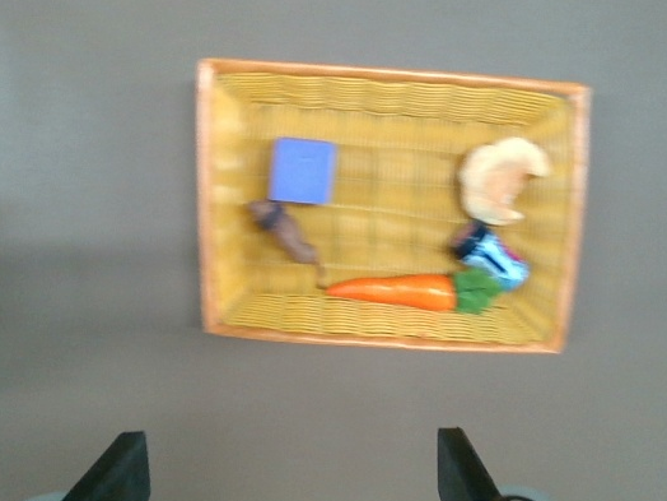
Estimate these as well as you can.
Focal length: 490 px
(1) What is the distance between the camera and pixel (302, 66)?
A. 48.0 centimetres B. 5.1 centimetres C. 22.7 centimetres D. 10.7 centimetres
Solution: A
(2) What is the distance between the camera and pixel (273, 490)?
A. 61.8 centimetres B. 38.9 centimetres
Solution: A
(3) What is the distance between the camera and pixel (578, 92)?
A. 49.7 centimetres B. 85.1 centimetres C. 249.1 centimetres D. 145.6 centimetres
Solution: A
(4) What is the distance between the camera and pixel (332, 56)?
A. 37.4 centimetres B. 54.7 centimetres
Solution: B
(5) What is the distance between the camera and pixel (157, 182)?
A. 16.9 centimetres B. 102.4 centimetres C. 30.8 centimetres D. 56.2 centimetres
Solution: D
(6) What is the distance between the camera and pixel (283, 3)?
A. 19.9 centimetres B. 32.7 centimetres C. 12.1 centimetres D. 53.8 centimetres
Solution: D
